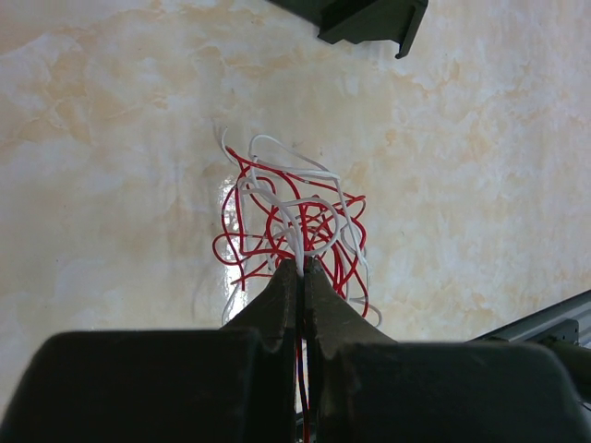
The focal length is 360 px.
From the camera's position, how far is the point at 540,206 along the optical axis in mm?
456

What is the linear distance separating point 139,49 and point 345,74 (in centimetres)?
14.5

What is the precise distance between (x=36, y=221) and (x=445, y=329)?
348mm

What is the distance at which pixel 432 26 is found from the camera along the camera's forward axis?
0.322 meters

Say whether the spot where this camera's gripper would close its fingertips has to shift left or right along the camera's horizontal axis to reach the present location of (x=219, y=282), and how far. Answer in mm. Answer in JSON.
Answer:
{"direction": "left", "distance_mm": 52}

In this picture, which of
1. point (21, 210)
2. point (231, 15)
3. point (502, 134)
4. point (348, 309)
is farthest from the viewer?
point (502, 134)

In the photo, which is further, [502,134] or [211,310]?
[502,134]

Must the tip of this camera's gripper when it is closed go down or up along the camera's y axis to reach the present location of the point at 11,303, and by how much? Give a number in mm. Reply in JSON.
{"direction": "down", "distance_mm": 20}

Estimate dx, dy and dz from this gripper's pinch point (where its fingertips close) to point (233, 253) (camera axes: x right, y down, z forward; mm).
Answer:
(-44, 1, 82)

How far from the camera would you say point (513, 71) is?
0.402 metres

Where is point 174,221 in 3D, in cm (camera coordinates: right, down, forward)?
(-7.3, -0.1, 21.0)

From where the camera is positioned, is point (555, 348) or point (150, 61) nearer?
point (150, 61)

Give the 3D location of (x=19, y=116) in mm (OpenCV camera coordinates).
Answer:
(-132, -50, 168)

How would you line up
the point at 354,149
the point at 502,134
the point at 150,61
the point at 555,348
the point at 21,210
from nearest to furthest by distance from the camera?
the point at 21,210
the point at 150,61
the point at 354,149
the point at 502,134
the point at 555,348

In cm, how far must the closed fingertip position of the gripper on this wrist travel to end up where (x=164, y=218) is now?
10.0

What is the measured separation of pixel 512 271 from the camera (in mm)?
428

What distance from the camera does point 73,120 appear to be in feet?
0.588

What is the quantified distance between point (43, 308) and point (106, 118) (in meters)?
0.101

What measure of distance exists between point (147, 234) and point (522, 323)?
0.456 metres

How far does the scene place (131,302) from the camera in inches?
7.86

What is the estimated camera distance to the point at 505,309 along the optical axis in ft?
1.391

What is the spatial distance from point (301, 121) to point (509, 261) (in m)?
0.319

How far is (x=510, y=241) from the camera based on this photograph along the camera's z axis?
16.51 inches

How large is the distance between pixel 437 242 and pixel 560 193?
27.2 centimetres

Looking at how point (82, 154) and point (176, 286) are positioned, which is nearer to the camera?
point (82, 154)

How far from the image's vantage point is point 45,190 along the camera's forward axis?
0.573ft

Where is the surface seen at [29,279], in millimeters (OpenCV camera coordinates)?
(-132, 28, 173)
